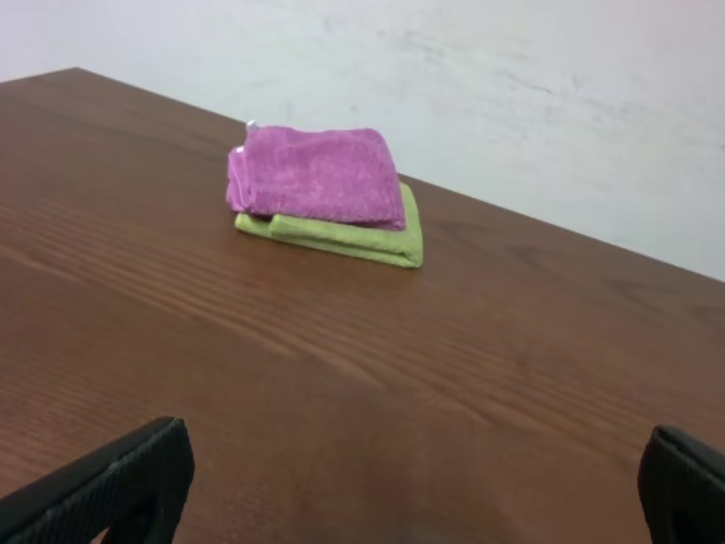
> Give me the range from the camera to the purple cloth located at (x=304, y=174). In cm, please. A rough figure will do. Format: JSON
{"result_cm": 44}
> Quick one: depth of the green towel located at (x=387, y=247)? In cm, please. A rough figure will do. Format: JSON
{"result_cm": 44}
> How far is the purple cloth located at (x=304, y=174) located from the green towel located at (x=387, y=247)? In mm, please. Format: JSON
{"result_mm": 99}
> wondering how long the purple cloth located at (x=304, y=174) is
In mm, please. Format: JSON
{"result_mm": 154}
